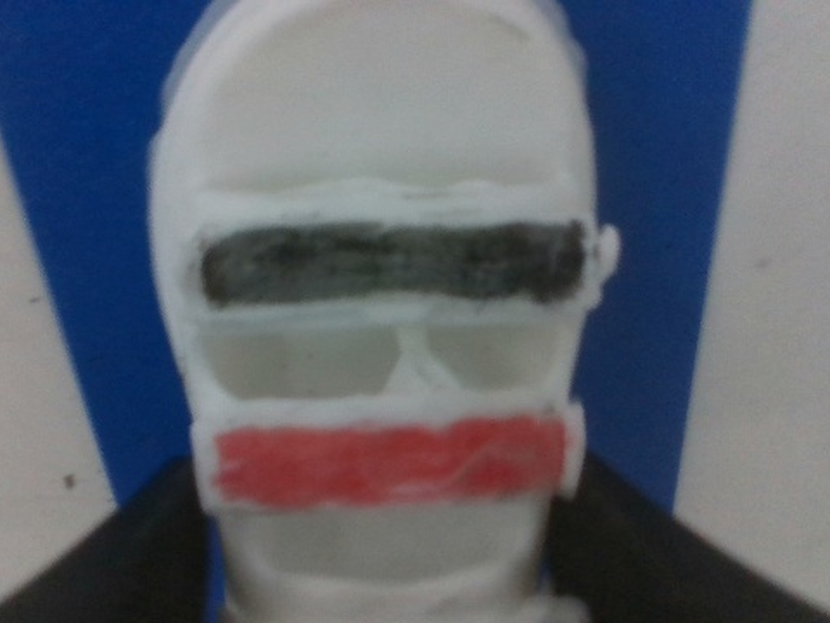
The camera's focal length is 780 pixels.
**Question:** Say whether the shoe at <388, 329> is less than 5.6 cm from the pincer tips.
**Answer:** Yes

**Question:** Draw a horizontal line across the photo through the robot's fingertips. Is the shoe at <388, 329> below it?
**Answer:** No

